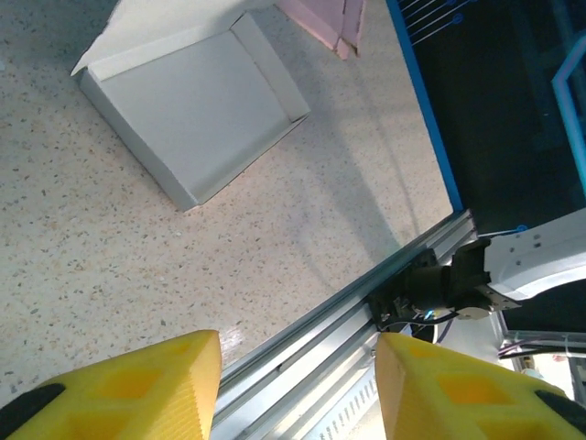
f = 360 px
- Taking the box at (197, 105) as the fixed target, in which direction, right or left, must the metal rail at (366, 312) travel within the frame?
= left
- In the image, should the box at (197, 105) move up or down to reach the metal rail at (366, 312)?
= down
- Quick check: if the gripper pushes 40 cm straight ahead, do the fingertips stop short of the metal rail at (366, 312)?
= No.
